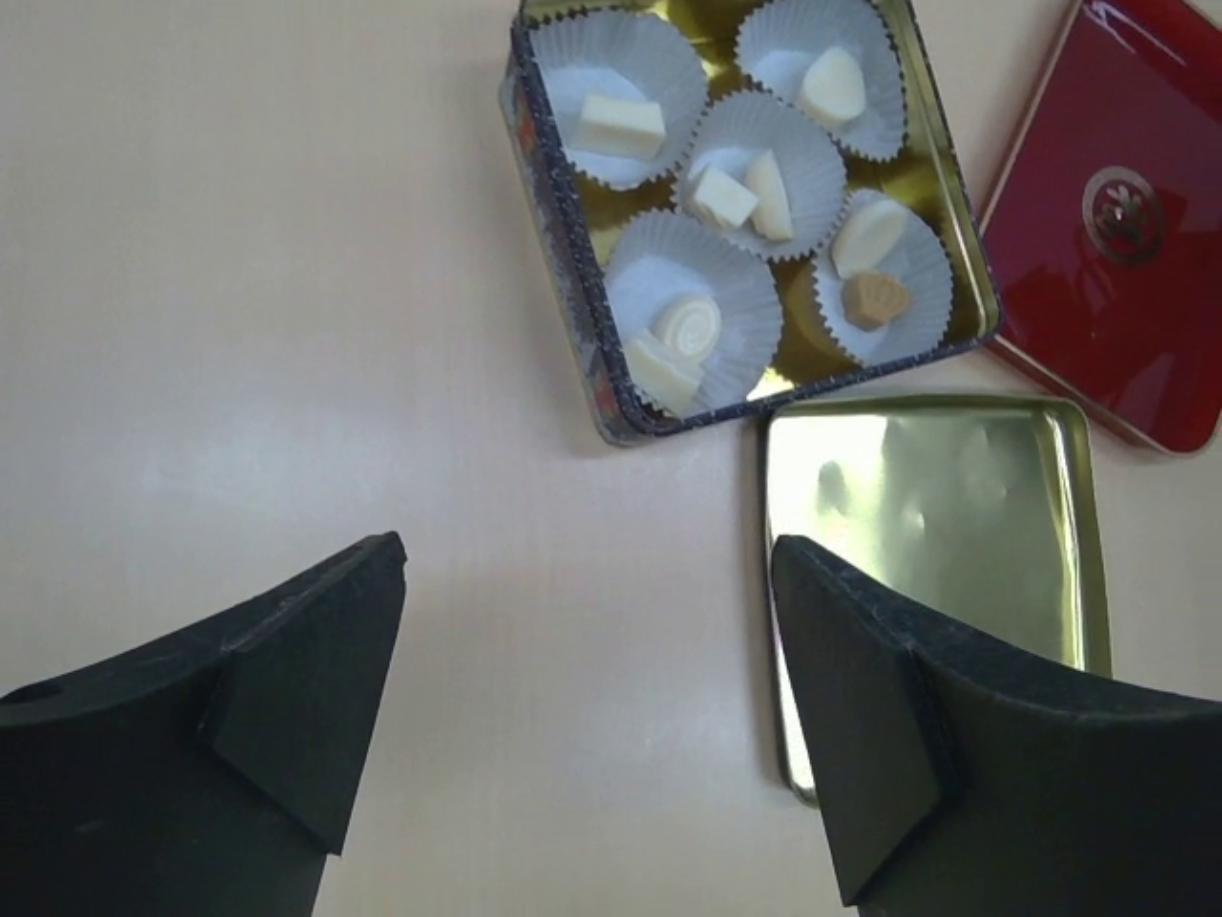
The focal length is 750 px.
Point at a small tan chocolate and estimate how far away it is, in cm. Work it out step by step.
Pixel: (875, 297)
Edge pixels: (842, 301), (909, 301)
Apparent size = 909 - 842 = 67 px
Actual size ≈ 3.0 cm
Depth = focal length · actual size / apparent size = 750 · 3.0 / 67 = 33.6 cm
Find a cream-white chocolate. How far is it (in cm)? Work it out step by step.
Pixel: (625, 128)
Edge pixels: (579, 120), (665, 134)
Apparent size = √((665 - 579)² + (134 - 120)²) = 87 px
Actual size ≈ 3.5 cm
Depth = focal length · actual size / apparent size = 750 · 3.5 / 87 = 30.2 cm
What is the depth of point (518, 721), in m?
0.29
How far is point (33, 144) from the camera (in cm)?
26.7
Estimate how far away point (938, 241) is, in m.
0.33
